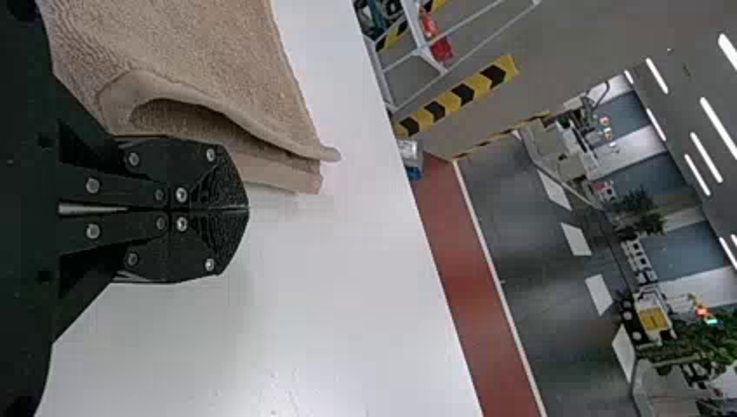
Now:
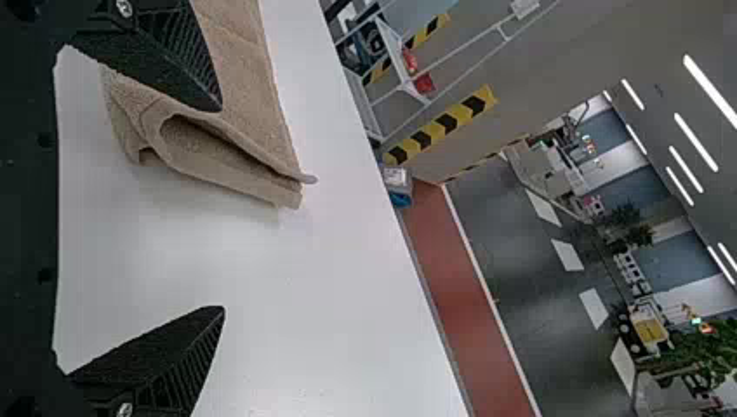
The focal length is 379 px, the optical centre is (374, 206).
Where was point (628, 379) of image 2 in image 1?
[628, 365]
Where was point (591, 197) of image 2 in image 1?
[604, 182]
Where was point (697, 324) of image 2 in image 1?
[702, 314]
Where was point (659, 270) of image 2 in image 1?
[667, 259]
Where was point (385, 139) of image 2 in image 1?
[396, 109]
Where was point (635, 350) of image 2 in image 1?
[636, 337]
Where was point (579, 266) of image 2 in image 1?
[587, 251]
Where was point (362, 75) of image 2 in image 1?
[375, 40]
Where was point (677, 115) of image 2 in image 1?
[703, 99]
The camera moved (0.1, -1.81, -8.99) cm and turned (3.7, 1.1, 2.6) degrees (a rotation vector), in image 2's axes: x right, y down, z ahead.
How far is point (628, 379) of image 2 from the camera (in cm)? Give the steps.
In image 1: (628, 365)
Lens distortion: small
Corrected for the turn = (628, 365) rotated by (-3.7, -1.1, -2.6) degrees = (632, 380)
Disparity in x = 632 - 628 = 4 px, too small to triangulate
Depth by eye ~ 585.8 cm
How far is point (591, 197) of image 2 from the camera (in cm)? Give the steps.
In image 1: (604, 182)
Lens distortion: small
Corrected for the turn = (604, 182) rotated by (-3.7, -1.1, -2.6) degrees = (593, 197)
Disparity in x = 593 - 591 = 2 px, too small to triangulate
Depth by eye ~ 1278.2 cm
